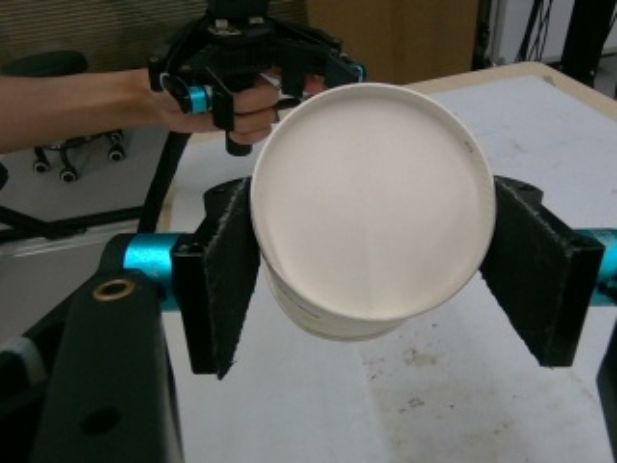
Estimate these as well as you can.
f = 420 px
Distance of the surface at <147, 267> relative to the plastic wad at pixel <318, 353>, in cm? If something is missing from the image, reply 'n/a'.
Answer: n/a
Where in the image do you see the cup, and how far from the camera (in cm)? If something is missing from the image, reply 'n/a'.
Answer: <373, 207>, 9.7 cm
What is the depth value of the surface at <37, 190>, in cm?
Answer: approximately 180.3 cm
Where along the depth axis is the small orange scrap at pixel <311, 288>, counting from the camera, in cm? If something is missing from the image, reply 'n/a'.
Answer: n/a
